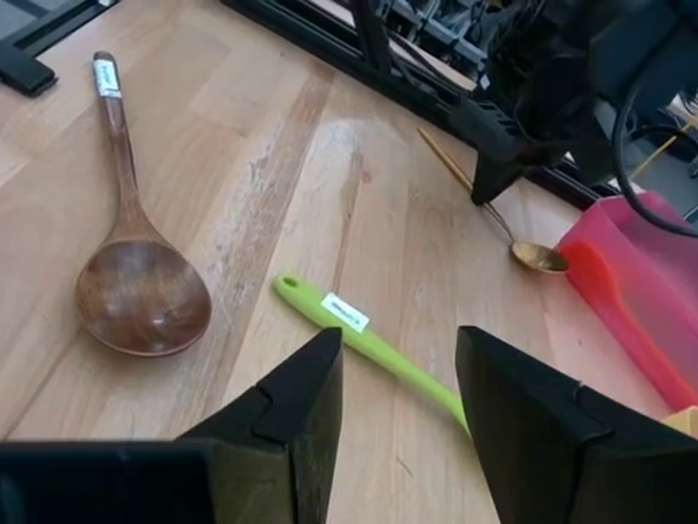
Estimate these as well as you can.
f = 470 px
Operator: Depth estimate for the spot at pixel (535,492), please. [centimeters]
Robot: That's 6.9 centimeters.
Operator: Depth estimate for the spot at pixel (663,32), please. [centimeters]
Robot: That's 26.6 centimeters.
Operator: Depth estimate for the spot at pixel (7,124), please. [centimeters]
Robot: That's 26.1 centimeters.
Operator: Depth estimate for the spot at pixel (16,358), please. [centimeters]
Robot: That's 19.5 centimeters.
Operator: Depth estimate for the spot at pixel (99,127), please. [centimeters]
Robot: That's 29.1 centimeters.
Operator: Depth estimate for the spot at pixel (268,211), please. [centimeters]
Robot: That's 31.8 centimeters.
